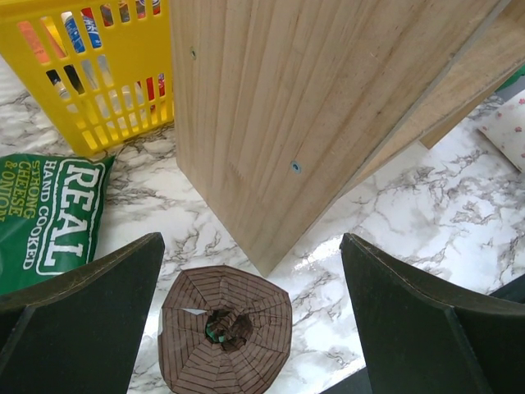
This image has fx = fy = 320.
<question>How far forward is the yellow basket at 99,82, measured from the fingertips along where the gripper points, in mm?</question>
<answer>about 218 mm</answer>
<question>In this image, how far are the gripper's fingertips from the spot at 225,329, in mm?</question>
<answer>about 148 mm</answer>
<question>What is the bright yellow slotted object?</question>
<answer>It is a plastic basket.</answer>
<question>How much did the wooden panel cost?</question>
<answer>The photo can't show what the wooden panel cost.</answer>
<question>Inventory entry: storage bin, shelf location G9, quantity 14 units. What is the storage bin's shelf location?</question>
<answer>The storage bin's shelf location is G9.</answer>
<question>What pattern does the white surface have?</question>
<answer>It has a marble-like pattern with grey and brownish veins.</answer>
